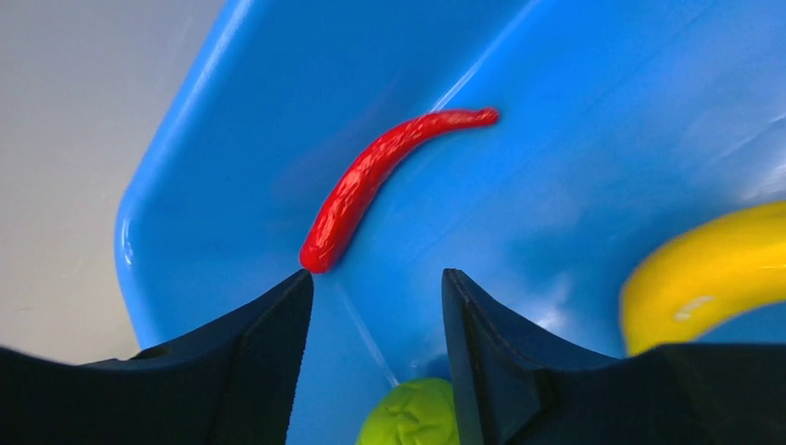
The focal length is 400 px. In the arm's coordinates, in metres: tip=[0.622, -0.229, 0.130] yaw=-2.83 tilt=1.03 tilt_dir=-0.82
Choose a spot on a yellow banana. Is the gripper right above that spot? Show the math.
Yellow banana: at (711, 277)
Spot straight below the gripper: (481, 261)
Offset right in the image ~ 0.103 m
Offset up in the image ~ 0.000 m
Image right, in the arm's axes = (cos(yaw), sin(yaw)) = (cos(-2.83), sin(-2.83)) = (-0.952, -0.307)
Image up, in the arm's axes = (-sin(yaw), cos(yaw)) = (0.307, -0.952)
Move = offset right * image right + offset up * image up = 0.103 * (-0.952, -0.307) + 0.000 * (0.307, -0.952) = (-0.098, -0.032) m
Target = tip + move = (0.622, -0.229) + (-0.098, -0.032) = (0.524, -0.261) m
Length of the move = sqrt((-0.098)**2 + (-0.032)**2) = 0.103 m
Lined up (within 0.02 m)? 0.103 >= 0.02, so no
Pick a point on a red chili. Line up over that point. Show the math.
Red chili: at (348, 201)
Spot straight below the gripper: (481, 261)
Offset right in the image ~ -0.081 m
Offset up in the image ~ 0.036 m
Image right, in the arm's axes = (cos(yaw), sin(yaw)) = (cos(-2.83), sin(-2.83)) = (-0.952, -0.307)
Image up, in the arm's axes = (-sin(yaw), cos(yaw)) = (0.307, -0.952)
Move = offset right * image right + offset up * image up = -0.081 * (-0.952, -0.307) + 0.036 * (0.307, -0.952) = (0.088, -0.009) m
Target = tip + move = (0.622, -0.229) + (0.088, -0.009) = (0.710, -0.238) m
Length of the move = sqrt(0.088**2 + (-0.009)**2) = 0.088 m
Lined up before the move (within 0.02 m)? 0.088 >= 0.02, so no
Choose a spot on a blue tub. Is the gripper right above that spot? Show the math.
Blue tub: at (634, 87)
Spot straight below the gripper: (481, 261)
Offset right in the image ~ 0.078 m
Offset up in the image ~ 0.085 m
Image right, in the arm's axes = (cos(yaw), sin(yaw)) = (cos(-2.83), sin(-2.83)) = (-0.952, -0.307)
Image up, in the arm's axes = (-sin(yaw), cos(yaw)) = (0.307, -0.952)
Move = offset right * image right + offset up * image up = 0.078 * (-0.952, -0.307) + 0.085 * (0.307, -0.952) = (-0.048, -0.105) m
Target = tip + move = (0.622, -0.229) + (-0.048, -0.105) = (0.574, -0.334) m
Length of the move = sqrt((-0.048)**2 + (-0.105)**2) = 0.115 m
Lined up (within 0.02 m)? 0.115 >= 0.02, so no
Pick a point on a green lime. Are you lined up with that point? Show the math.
Green lime: at (411, 419)
Spot straight below the gripper: (481, 261)
Offset right in the image ~ -0.016 m
Offset up in the image ~ -0.075 m
Image right, in the arm's axes = (cos(yaw), sin(yaw)) = (cos(-2.83), sin(-2.83)) = (-0.952, -0.307)
Image up, in the arm's axes = (-sin(yaw), cos(yaw)) = (0.307, -0.952)
Move = offset right * image right + offset up * image up = -0.016 * (-0.952, -0.307) + (-0.075) * (0.307, -0.952) = (-0.008, 0.076) m
Target = tip + move = (0.622, -0.229) + (-0.008, 0.076) = (0.614, -0.153) m
Length of the move = sqrt((-0.008)**2 + 0.076**2) = 0.076 m
Lined up (within 0.02 m)? 0.076 >= 0.02, so no
